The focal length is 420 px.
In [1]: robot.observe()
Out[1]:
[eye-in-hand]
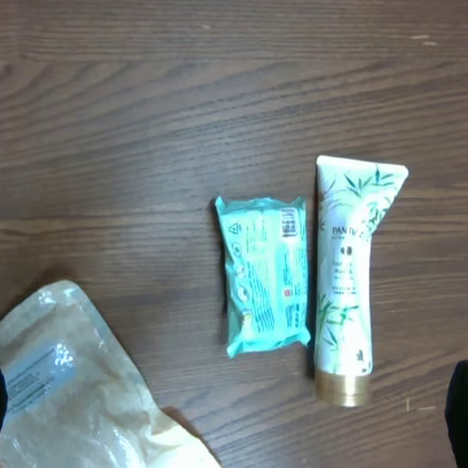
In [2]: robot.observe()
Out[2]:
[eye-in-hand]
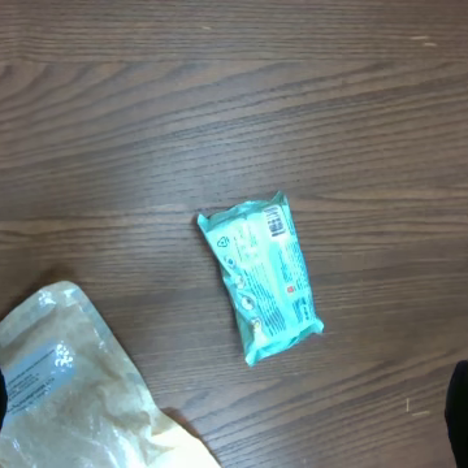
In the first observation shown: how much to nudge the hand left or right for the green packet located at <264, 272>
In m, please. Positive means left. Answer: -0.037
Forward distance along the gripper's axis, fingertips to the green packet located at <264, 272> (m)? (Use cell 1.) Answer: 0.230
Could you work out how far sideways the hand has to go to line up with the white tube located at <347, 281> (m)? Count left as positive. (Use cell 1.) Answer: -0.105
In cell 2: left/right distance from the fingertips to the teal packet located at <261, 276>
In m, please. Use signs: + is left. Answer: -0.035
